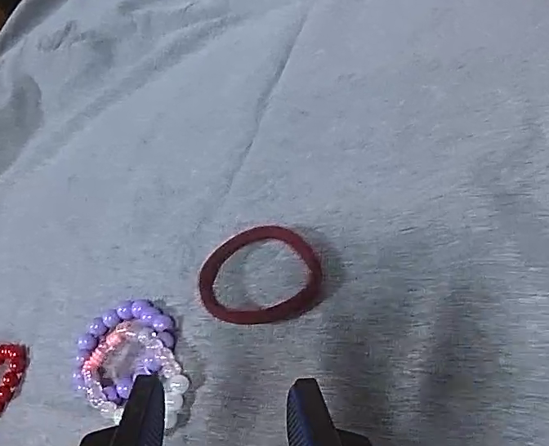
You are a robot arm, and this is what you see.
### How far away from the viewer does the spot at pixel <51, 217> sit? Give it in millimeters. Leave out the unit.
344

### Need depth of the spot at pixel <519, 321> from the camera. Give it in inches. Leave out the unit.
6.4

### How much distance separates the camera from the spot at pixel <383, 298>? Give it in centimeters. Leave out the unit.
18.9

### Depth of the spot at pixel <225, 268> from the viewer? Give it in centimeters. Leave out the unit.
22.9

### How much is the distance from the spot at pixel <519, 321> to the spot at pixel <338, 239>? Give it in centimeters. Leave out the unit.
8.5

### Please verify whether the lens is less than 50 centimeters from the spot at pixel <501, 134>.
yes

